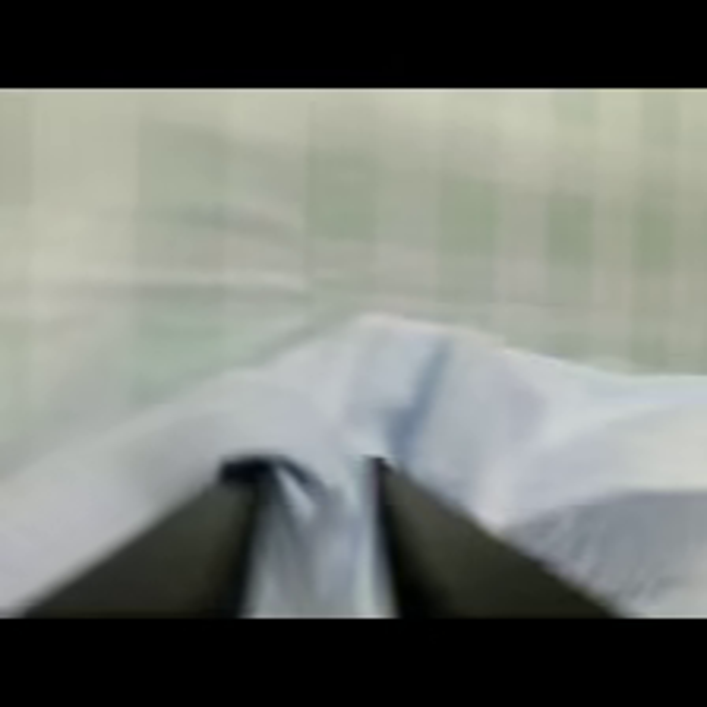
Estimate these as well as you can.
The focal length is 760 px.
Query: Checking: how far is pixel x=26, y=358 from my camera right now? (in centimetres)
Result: Somewhere near 28.7 cm.
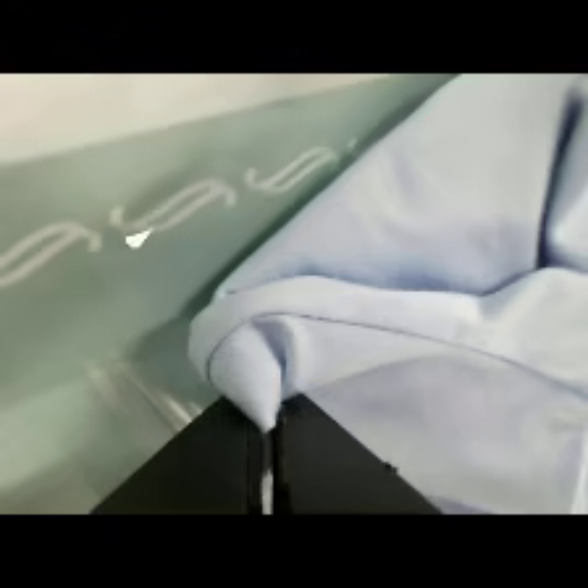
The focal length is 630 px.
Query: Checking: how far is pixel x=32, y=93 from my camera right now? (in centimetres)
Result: Somewhere near 11.8 cm.
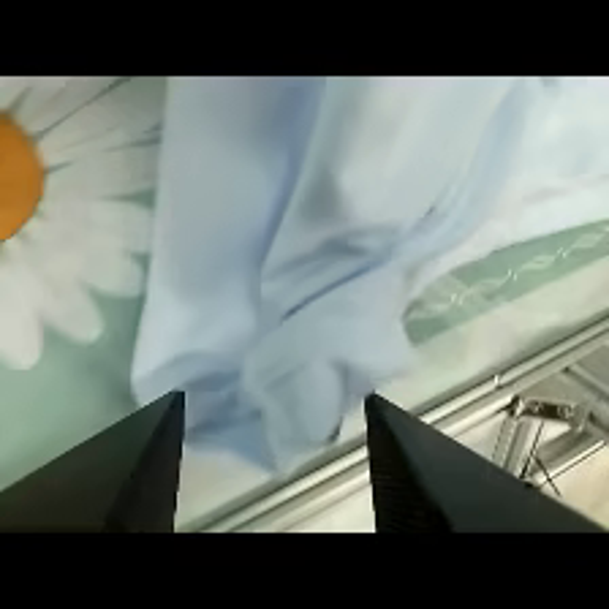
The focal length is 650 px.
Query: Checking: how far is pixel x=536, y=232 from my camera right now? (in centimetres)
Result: Somewhere near 32.4 cm.
